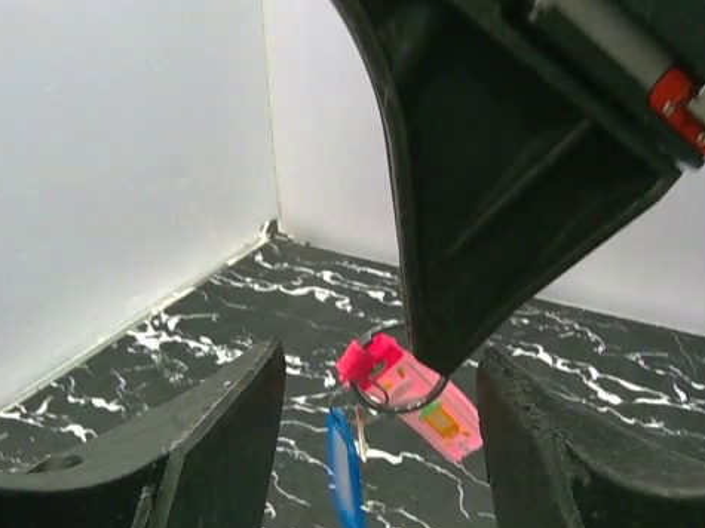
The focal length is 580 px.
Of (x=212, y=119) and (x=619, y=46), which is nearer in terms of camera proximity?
(x=619, y=46)

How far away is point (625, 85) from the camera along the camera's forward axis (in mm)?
108

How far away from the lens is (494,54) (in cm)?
12.1

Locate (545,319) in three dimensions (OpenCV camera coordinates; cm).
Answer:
(20.4, 5.9, 60.4)

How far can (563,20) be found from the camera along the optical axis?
0.10 metres

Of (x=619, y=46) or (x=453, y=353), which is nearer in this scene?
(x=619, y=46)

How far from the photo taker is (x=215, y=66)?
2.271 feet

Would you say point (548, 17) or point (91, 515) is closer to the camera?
point (91, 515)

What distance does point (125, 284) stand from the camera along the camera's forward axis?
640 mm

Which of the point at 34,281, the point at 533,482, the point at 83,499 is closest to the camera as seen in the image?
the point at 83,499

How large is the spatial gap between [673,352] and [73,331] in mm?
589

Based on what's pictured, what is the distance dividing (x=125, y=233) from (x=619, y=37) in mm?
600

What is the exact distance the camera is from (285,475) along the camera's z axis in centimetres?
42.9

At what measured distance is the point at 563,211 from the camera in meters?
0.13

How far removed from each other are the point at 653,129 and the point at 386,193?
64.2cm

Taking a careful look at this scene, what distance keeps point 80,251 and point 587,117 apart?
1.857 ft

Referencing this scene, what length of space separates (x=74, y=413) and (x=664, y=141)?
0.51 m

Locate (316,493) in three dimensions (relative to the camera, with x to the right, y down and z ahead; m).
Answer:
(-0.025, 0.165, 0.413)

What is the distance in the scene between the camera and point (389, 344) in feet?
0.54

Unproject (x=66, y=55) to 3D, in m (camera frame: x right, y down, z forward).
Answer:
(-0.256, -0.186, 0.540)

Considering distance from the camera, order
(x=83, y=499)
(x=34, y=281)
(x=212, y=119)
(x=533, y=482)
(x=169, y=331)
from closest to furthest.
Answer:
(x=83, y=499)
(x=533, y=482)
(x=34, y=281)
(x=169, y=331)
(x=212, y=119)

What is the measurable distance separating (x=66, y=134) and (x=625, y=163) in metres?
0.55

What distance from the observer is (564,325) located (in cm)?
59.4
